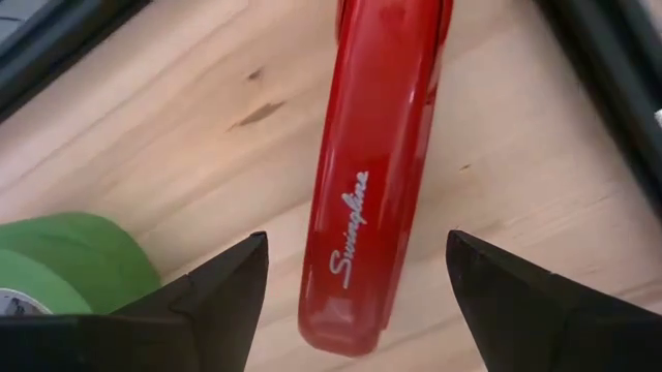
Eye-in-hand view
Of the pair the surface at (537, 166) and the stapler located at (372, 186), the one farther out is the surface at (537, 166).
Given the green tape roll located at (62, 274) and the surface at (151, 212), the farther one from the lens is the surface at (151, 212).
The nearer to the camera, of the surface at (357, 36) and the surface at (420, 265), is the surface at (357, 36).
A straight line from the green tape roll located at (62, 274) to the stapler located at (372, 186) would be 15.4 centimetres long.
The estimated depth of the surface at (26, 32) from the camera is 19.0 centimetres.
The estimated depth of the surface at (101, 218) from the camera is 20.1 centimetres.
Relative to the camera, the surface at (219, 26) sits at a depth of 18.3 centimetres.
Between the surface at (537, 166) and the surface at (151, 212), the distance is 21.1 centimetres.
